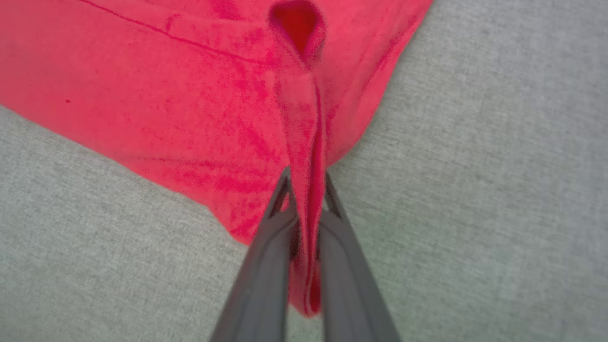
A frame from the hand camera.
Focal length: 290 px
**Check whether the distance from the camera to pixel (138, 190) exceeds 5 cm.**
Yes.

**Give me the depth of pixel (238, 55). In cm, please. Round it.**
13 cm.

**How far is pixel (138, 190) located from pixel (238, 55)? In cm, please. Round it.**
8 cm.

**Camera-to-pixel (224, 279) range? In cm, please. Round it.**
13 cm.

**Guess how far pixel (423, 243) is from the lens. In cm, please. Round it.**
12 cm.

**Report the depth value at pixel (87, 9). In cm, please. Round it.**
14 cm.

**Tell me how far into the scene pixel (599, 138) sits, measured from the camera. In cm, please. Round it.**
13 cm.

